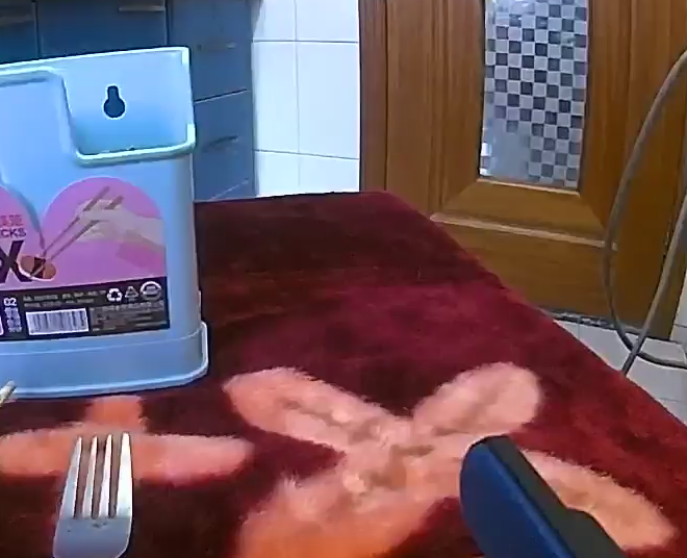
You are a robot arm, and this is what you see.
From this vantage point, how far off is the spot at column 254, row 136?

Approx. 168.3cm

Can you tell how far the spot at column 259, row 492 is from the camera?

Approx. 20.4cm

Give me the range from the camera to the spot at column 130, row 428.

Approx. 23.6cm

